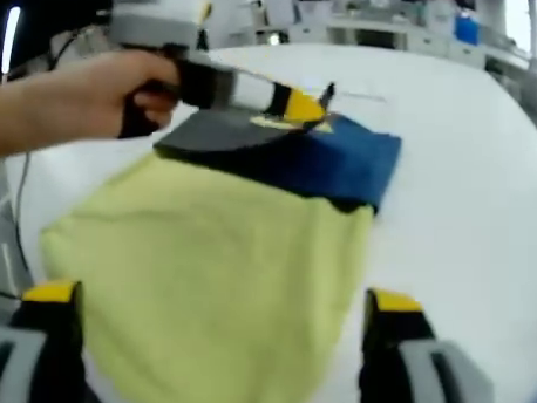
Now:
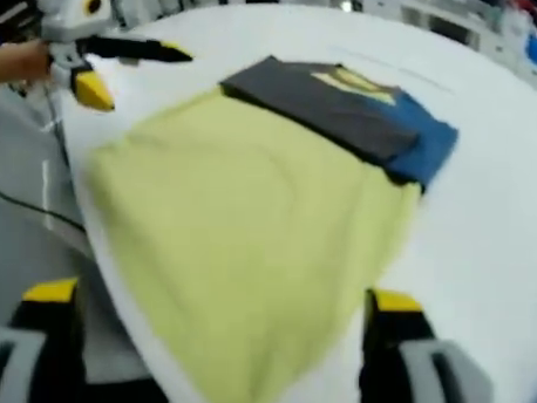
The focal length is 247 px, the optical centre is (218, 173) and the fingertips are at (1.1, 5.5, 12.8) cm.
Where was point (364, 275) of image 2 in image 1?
[330, 312]
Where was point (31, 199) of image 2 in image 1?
out of view
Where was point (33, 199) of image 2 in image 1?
out of view
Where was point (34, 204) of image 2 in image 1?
[1, 289]
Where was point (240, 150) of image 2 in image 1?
[183, 214]
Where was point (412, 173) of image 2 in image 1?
[360, 196]
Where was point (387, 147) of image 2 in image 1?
[330, 176]
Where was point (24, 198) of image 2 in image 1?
out of view
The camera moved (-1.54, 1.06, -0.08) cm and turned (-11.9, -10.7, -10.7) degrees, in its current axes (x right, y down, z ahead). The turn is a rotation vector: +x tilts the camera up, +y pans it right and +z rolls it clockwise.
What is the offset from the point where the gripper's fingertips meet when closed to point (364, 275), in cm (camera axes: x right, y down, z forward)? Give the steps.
Same point in image 1: (330, 312)
Lens distortion: too large to triangulate
Estimated depth ≈ 14.4 cm
Right of the camera ≈ 10.4 cm
Down from the camera ≈ 7.4 cm
Offset = (right, down, depth) − fingertips = (10.4, 7.4, 14.4) − (1.1, 5.5, 12.8) = (9.3, 1.9, 1.6) cm
Between the fingers? no
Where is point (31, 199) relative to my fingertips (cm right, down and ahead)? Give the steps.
Same point in image 1: out of view, so can't triangulate
Estimated depth ≈ 23.4 cm
Right of the camera ≈ -22.8 cm
Down from the camera ≈ 3.1 cm
Offset = (right, down, depth) − fingertips = (-22.8, 3.1, 23.4) − (1.1, 5.5, 12.8) = (-23.9, -2.4, 10.6) cm
Between the fingers? no
